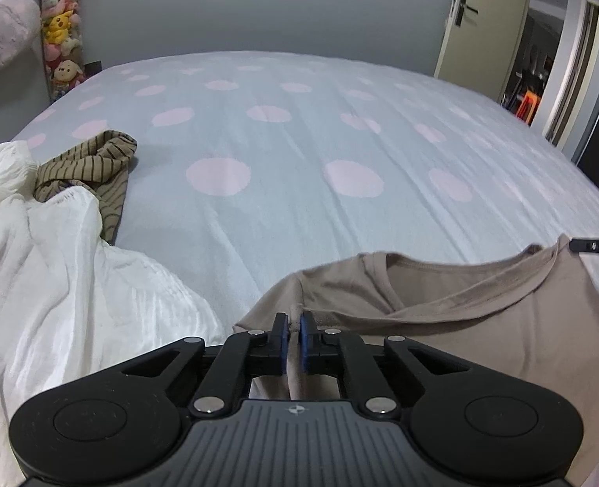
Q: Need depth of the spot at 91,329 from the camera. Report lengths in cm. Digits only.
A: 14.1
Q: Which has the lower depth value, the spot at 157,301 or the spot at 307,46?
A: spot at 157,301
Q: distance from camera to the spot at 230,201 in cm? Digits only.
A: 26.0
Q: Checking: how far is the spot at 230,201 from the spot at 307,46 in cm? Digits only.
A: 157.5
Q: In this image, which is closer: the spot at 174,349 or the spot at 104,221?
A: spot at 174,349
